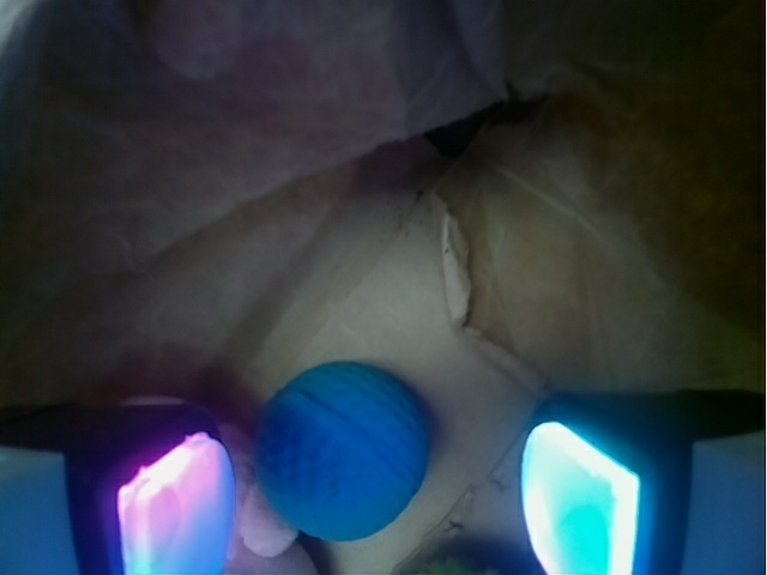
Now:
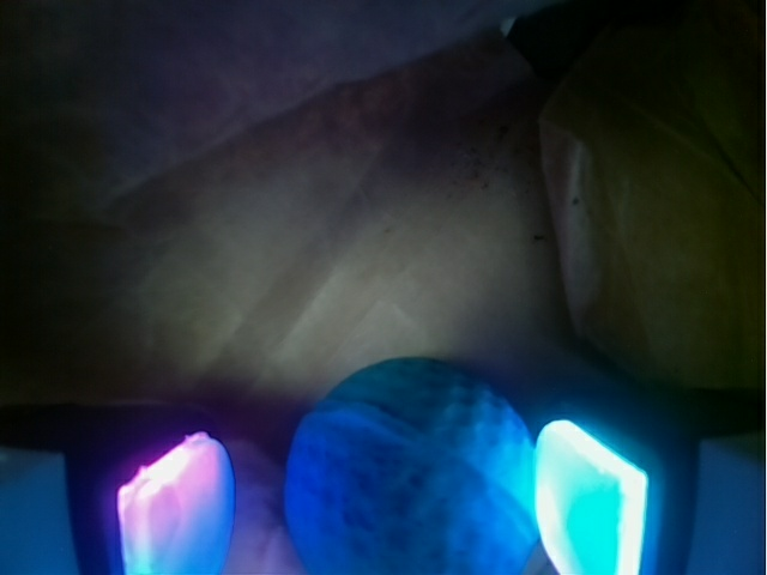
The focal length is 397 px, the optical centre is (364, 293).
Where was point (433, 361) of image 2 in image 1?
[369, 361]
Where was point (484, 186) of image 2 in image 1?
[405, 234]
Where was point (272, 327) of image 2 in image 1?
[251, 340]
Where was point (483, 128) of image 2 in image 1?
[404, 193]
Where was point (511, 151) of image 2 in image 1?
[423, 209]
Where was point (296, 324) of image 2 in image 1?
[269, 337]
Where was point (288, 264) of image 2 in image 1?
[262, 293]
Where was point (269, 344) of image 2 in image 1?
[248, 353]
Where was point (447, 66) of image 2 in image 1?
[377, 148]
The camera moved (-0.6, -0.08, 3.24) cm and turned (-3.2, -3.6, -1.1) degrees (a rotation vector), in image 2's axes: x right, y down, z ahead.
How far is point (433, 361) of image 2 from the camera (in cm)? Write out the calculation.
Match in image 1: (369, 361)
Lens distortion: small
Corrected for the turn = (369, 361) rotated by (3.2, 3.6, 1.1) degrees = (393, 339)
Disparity in x = 393 - 433 = -40 px
Pixels from centre = 393 - 364 = 29 px
Depth = (focal length * move right - pixels from centre * move ahead) / disparity = (397 * (-0.6) - 29 * 3.24) / (-40) = (-238.2 - 93.96) / (-40) = -332.16 / (-40) = 8.3 cm
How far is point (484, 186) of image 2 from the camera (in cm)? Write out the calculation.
Match in image 1: (405, 234)
Lens distortion: small
Corrected for the turn = (405, 234) rotated by (3.2, 3.6, 1.1) degrees = (432, 212)
Disparity in x = 432 - 484 = -52 px
Pixels from centre = 432 - 364 = 68 px
Depth = (focal length * move right - pixels from centre * move ahead) / disparity = (397 * (-0.6) - 68 * 3.24) / (-52) = (-238.2 - 220.32) / (-52) = -458.52 / (-52) = 8.8 cm
